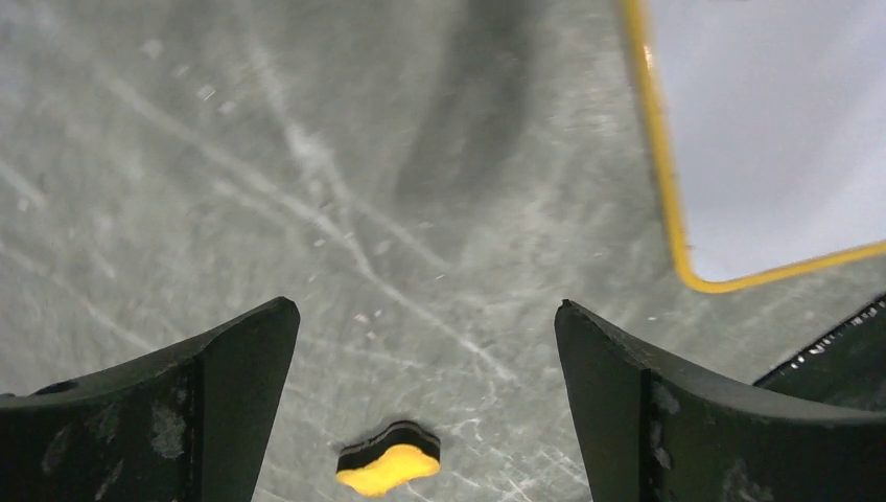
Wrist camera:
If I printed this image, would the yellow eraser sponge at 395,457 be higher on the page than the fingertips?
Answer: No
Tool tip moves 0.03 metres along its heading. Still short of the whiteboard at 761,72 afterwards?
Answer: Yes
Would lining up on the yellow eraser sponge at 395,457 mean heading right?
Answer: No
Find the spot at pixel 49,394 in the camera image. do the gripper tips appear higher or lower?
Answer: Higher
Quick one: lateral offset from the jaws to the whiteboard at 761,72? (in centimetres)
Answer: right: 11.4
